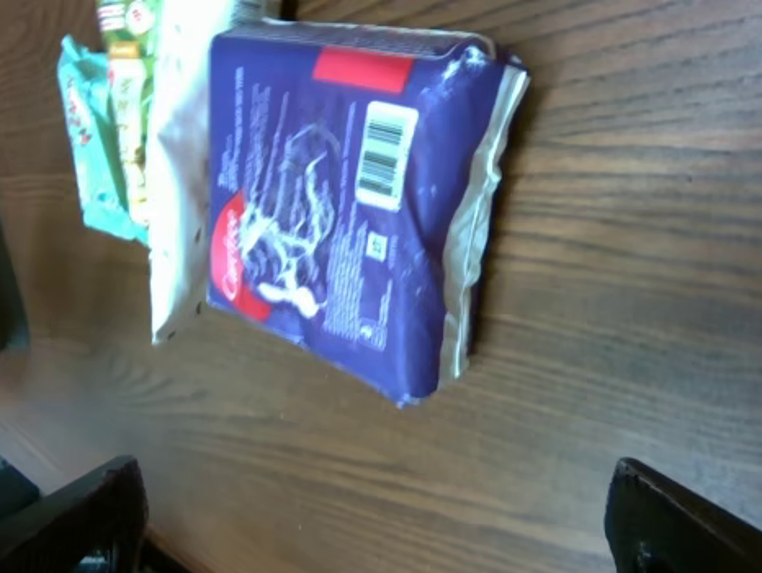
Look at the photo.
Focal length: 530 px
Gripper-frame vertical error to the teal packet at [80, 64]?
6.4 cm up
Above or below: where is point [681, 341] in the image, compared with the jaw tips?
above
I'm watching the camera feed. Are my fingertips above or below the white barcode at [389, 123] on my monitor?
below
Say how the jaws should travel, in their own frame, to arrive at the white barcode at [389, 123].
0.5 cm to the right; 5.0 cm up; 10.6 cm forward
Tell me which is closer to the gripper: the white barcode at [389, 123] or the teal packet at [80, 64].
the white barcode
